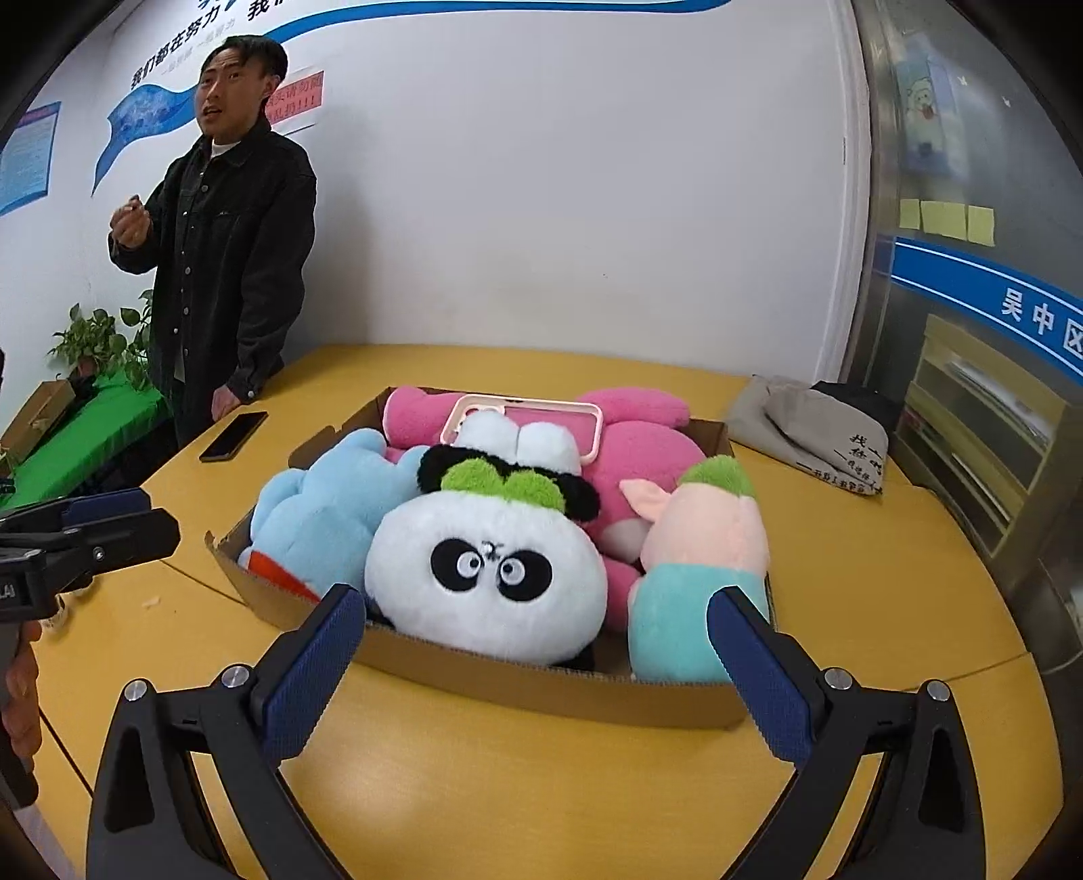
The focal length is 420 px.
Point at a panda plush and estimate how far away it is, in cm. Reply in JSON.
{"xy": [487, 563], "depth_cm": 25.1}
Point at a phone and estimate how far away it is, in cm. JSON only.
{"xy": [227, 444], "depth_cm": 56.8}
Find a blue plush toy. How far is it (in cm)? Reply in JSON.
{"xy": [317, 518], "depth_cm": 29.6}
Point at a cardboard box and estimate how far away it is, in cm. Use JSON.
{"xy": [607, 694], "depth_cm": 23.2}
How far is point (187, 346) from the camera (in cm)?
62.7
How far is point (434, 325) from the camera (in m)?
0.974
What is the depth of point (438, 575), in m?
0.248
